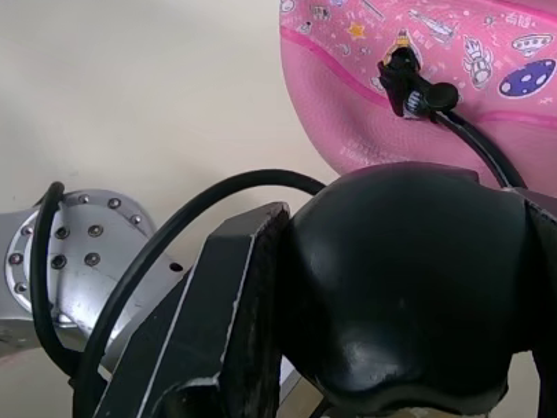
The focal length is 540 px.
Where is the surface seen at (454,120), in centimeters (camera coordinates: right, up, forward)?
(7.5, 3.8, 22.1)

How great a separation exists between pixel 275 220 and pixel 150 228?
0.168 m

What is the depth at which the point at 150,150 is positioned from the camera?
41.5 cm

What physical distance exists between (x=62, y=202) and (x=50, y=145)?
9.13 inches

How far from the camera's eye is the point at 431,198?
0.082 meters

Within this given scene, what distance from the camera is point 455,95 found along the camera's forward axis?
0.727 feet

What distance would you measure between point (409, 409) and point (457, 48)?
0.198m

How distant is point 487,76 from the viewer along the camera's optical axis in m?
0.224

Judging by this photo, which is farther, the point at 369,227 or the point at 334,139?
the point at 334,139

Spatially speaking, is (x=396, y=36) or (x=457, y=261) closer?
(x=457, y=261)

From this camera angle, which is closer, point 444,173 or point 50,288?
point 444,173

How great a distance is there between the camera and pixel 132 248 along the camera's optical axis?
0.772 ft

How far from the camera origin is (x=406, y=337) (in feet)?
0.230

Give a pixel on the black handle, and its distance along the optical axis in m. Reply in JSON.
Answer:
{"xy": [407, 271], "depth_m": 0.074}

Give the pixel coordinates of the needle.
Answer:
(403, 91)

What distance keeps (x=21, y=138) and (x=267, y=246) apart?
1.462 feet

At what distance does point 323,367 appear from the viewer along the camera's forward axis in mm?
75

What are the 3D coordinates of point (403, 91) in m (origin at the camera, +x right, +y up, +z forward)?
(0.056, 0.053, 0.233)

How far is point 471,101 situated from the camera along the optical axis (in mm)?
230
